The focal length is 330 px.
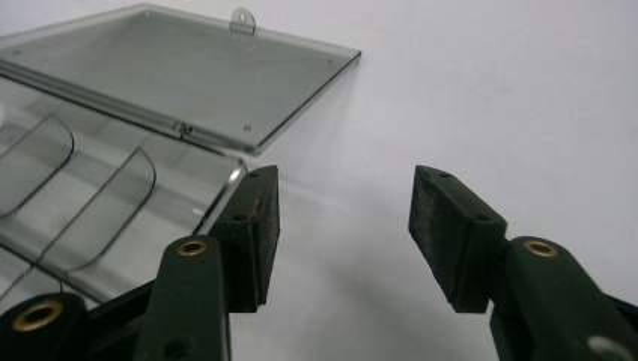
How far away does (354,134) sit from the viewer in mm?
177

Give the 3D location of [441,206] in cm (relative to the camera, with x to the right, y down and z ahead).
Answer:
(3.1, 0.7, 8.3)

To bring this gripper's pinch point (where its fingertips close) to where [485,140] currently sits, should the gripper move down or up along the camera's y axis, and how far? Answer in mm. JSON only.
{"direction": "up", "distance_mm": 27}

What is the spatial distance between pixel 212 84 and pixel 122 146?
65mm

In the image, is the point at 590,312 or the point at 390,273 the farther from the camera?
the point at 390,273

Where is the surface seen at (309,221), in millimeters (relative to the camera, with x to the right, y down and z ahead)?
(-4, 19, 151)

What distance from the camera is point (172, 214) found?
0.157 metres

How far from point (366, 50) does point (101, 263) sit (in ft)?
0.629

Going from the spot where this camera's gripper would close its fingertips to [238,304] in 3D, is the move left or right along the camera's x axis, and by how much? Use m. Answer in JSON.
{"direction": "left", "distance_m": 0.027}

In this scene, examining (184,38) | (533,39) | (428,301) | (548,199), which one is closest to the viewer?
(428,301)

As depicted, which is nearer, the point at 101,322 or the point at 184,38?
the point at 101,322

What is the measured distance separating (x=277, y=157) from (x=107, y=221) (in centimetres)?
8.8

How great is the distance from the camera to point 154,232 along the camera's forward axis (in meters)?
0.153

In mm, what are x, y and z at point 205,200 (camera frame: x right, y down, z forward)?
(-55, 10, 161)

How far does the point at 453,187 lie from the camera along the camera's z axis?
85 mm

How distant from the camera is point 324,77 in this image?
20.4 cm

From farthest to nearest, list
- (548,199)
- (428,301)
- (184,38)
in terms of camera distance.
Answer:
(184,38) > (548,199) > (428,301)

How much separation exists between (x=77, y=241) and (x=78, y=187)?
0.107 ft

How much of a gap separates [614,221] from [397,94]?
11.9 cm

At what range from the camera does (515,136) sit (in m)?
0.171

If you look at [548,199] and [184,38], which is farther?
[184,38]

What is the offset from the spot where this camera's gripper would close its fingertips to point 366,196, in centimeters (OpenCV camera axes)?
(1.4, 0.1, 4.4)

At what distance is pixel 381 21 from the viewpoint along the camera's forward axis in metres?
0.232

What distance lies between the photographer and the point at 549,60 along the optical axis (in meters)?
0.201

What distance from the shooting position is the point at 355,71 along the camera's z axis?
0.206 meters

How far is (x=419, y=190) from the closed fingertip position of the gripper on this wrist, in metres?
0.026

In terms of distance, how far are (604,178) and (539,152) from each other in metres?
0.029
